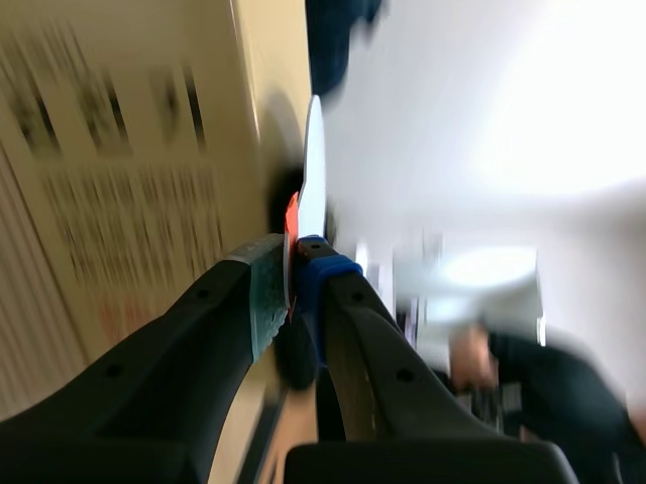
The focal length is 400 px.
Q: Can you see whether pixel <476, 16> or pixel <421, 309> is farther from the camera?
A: pixel <421, 309>
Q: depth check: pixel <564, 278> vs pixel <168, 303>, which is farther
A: pixel <564, 278>
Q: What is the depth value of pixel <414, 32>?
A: 48 in
